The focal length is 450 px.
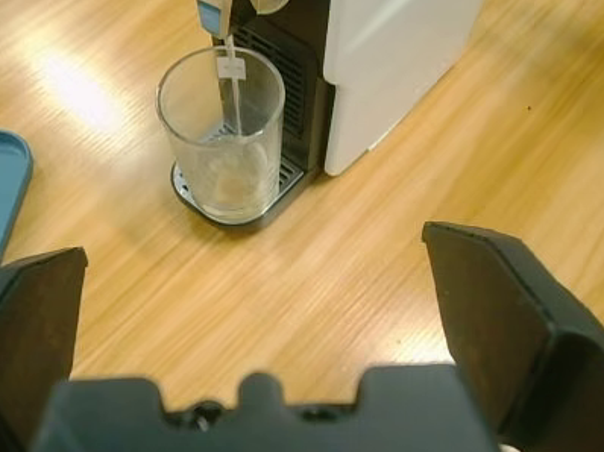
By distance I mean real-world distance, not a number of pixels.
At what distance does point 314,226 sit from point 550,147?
200 millimetres

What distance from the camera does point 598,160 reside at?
385 millimetres

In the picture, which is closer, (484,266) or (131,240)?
(484,266)

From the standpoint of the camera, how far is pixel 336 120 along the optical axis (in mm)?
303

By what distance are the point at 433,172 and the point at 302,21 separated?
0.18m

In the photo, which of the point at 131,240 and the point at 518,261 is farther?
the point at 131,240

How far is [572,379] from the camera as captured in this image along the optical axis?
0.252 ft

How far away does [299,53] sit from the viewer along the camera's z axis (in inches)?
10.21

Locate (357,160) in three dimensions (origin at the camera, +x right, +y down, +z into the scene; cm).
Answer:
(4.3, -5.2, 37.5)

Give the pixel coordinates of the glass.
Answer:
(222, 138)

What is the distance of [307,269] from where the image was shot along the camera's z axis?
32.5 centimetres

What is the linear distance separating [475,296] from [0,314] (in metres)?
0.10

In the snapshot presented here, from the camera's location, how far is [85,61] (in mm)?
417

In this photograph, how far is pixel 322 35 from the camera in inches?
9.45

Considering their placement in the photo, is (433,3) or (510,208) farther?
(510,208)

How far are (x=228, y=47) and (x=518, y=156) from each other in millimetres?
246

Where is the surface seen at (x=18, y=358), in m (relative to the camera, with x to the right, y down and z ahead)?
(-0.054, 0.025, 0.079)

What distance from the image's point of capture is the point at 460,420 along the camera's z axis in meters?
0.05
